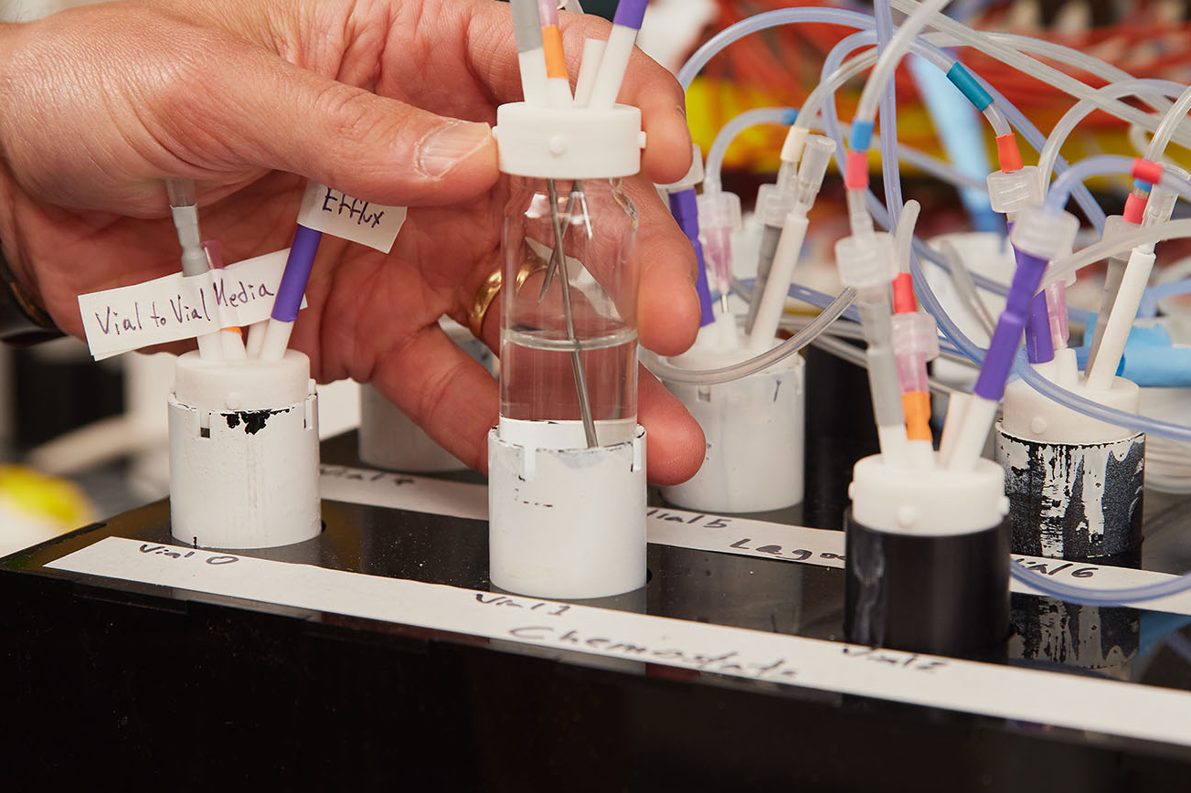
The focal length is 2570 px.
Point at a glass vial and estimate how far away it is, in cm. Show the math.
Pixel: (568, 314)
Opposite edges: (568, 179), (568, 446)
Size in pixels = 446 - 179 = 267 px
Actual size ~ 4.9 cm
Depth = focal length * actual size / size in pixels = 2570 * 4.9 / 267 = 47.2 cm
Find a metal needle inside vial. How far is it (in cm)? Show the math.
Pixel: (569, 320)
Opposite edges: (547, 181), (590, 448)
Size in pixels = sqrt((590 - 547)**2 + (448 - 181)**2) = 270 px
Actual size ~ 4.9 cm
Depth = focal length * actual size / size in pixels = 2570 * 4.9 / 270 = 46.6 cm
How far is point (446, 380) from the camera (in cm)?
54.2
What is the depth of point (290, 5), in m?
0.573
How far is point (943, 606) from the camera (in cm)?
42.7
